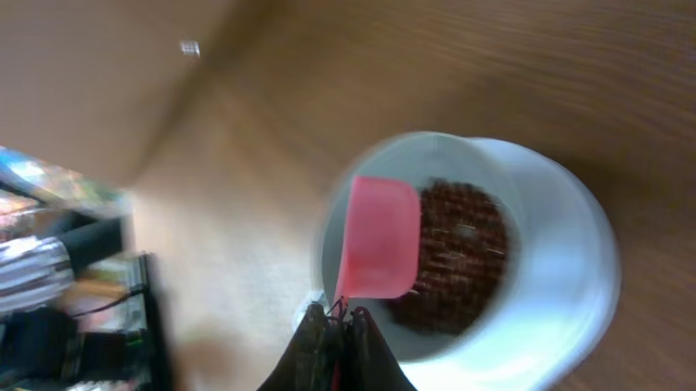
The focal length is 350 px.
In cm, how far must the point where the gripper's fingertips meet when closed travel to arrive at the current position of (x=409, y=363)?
7.9

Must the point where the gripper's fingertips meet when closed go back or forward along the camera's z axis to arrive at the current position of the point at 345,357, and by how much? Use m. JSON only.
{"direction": "back", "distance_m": 0.020}

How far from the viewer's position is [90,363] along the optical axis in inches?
16.39

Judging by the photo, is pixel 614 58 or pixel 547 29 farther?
pixel 547 29

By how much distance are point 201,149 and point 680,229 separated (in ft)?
2.08

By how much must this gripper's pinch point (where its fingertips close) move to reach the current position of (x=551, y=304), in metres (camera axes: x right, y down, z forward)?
(0.100, 0.018, 0.075)

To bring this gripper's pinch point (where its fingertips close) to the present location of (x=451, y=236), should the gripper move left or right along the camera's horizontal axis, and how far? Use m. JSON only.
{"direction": "right", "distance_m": 0.062}

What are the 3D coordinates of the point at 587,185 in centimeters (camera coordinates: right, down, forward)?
(14.6, -0.6, 21.0)

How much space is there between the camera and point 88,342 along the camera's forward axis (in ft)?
1.39

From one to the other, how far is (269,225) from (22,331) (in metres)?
0.29

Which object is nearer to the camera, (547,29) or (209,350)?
(547,29)

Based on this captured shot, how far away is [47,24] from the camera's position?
0.69 metres

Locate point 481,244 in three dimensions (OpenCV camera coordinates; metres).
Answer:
(0.075, 0.027, 0.194)

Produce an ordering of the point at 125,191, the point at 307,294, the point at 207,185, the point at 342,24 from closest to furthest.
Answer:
the point at 307,294
the point at 342,24
the point at 207,185
the point at 125,191

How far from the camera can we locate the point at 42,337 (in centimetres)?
38.5

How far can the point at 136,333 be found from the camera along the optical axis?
0.48 metres

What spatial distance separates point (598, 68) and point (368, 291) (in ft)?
0.75

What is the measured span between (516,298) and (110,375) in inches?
19.00

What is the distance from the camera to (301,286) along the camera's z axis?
1.131 feet

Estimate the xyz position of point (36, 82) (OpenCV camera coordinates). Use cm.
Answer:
(-63.5, -23.3, 72.0)

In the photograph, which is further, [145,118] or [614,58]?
[145,118]

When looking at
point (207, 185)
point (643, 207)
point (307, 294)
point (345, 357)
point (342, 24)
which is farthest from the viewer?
point (207, 185)

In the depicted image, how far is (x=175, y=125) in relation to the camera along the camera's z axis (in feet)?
2.56

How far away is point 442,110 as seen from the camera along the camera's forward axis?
302 millimetres

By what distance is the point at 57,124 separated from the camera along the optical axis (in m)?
0.77

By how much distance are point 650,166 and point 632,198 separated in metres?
0.02
